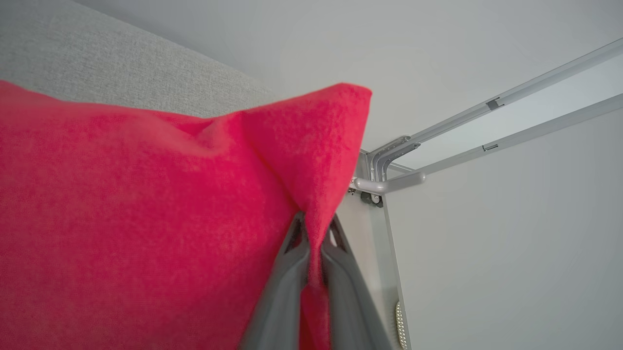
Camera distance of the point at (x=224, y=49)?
approximately 49.7 cm
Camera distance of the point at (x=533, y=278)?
approximately 52.1 cm
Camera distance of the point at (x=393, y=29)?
approximately 46.9 cm
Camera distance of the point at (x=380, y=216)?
approximately 100.8 cm
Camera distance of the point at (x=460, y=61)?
approximately 54.6 cm
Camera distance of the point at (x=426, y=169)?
approximately 79.7 cm
